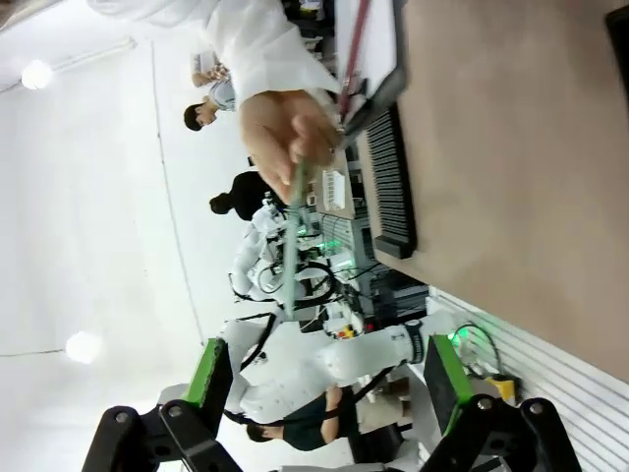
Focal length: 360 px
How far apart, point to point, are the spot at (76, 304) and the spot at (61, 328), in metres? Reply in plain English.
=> The vector from the spot at (76, 304) to the spot at (61, 328) has a length of 0.537 metres.
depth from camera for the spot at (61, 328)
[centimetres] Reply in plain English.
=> Looking through the camera, the spot at (61, 328) is about 438.0 centimetres away.
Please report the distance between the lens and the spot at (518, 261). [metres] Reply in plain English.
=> In this image, the depth of the spot at (518, 261) is roughly 0.454 metres.
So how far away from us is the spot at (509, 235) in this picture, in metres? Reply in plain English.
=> The spot at (509, 235) is at a depth of 0.464 metres.
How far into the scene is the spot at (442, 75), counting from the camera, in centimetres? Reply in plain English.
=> The range from the camera to the spot at (442, 75) is 53.5 centimetres.
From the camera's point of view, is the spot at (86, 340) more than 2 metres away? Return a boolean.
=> True
